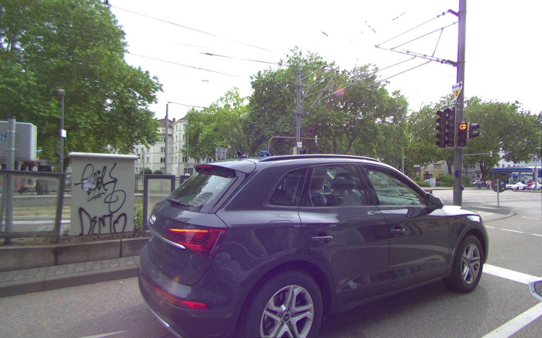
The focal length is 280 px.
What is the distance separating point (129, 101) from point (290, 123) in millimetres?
21974

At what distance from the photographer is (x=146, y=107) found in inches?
1258

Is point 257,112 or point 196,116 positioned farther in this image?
point 196,116

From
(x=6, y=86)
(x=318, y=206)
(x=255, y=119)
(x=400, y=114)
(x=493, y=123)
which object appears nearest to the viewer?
(x=318, y=206)

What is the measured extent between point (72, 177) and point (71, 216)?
53cm

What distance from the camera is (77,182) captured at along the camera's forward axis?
397cm

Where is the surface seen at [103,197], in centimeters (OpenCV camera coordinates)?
(-250, 38, 410)

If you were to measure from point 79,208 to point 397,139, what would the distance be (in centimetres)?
4569

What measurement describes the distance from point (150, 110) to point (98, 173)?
96.2 ft

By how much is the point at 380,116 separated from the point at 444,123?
37238 mm

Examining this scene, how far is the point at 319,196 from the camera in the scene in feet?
11.8

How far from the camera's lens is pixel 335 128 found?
116ft

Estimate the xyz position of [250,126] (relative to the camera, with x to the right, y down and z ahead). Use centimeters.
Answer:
(-363, -694, 4490)

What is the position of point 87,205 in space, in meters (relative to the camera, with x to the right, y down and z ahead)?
(-2.67, 0.48, 4.01)

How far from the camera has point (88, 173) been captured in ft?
13.2

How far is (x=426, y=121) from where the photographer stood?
234 feet

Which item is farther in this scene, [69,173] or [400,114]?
[400,114]

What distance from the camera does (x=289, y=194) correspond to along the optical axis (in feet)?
7.63

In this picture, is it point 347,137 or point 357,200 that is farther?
point 347,137

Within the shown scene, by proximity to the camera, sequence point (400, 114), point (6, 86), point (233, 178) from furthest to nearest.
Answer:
1. point (400, 114)
2. point (6, 86)
3. point (233, 178)

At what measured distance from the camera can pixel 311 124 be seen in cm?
3736

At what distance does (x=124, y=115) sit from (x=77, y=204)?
30080mm

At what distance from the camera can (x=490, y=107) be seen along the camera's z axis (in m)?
59.5
